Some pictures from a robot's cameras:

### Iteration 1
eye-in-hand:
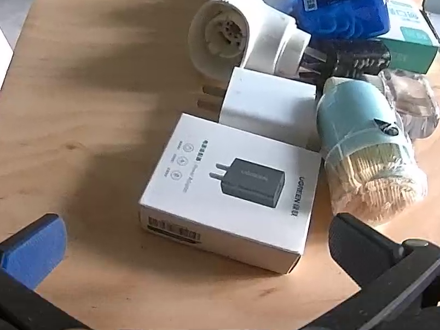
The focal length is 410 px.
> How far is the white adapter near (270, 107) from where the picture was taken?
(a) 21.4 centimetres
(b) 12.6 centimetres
a
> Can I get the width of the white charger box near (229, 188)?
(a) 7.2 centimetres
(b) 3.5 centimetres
a

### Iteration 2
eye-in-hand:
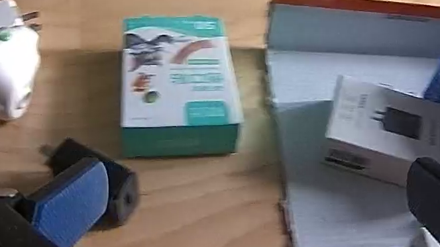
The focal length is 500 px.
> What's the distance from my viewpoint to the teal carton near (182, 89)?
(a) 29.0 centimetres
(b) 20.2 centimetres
a
